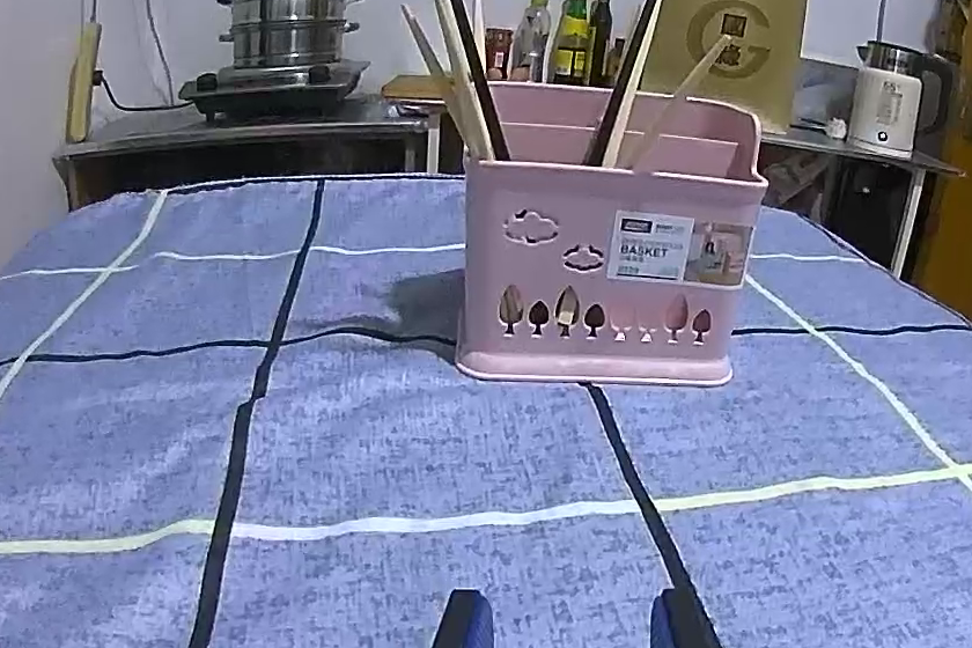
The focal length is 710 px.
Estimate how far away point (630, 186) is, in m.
0.314
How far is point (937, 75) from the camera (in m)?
1.218
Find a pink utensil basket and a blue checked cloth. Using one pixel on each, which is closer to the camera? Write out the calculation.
Pink utensil basket: pixel (595, 272), depth: about 33.8 cm
Blue checked cloth: pixel (16, 565), depth: about 20.2 cm
Compare the depths: 20.2 < 33.8
Closer: blue checked cloth
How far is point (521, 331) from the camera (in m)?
0.352
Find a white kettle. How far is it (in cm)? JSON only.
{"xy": [904, 89], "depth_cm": 121.3}
